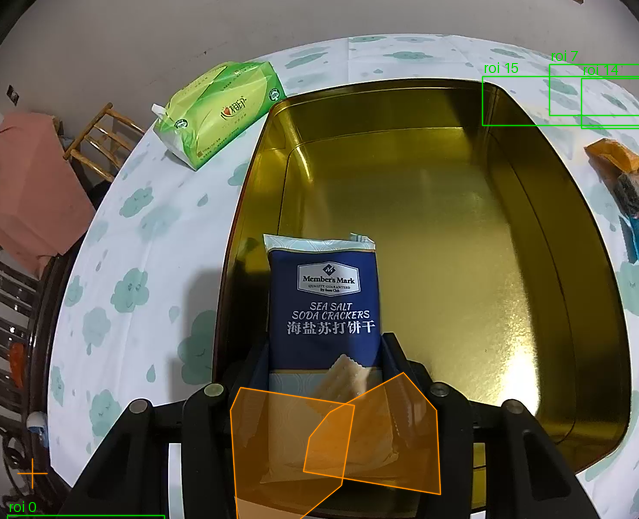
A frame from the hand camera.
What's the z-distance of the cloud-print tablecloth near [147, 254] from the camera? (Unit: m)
That's 0.209 meters.
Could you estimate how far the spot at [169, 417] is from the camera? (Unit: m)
Maybe 0.065 meters.
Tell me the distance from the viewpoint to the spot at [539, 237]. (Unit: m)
It's roughly 0.125 meters from the lens.
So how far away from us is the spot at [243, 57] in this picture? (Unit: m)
0.880 meters.
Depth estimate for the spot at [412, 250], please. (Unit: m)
Roughly 0.145 meters from the viewpoint.
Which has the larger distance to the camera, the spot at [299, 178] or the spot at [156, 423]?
The spot at [299, 178] is further.
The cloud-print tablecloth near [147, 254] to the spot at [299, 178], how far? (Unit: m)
approx 0.155 meters
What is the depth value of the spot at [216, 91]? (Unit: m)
That's 0.219 meters.
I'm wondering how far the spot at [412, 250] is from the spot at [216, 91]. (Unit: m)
Approximately 0.243 meters.
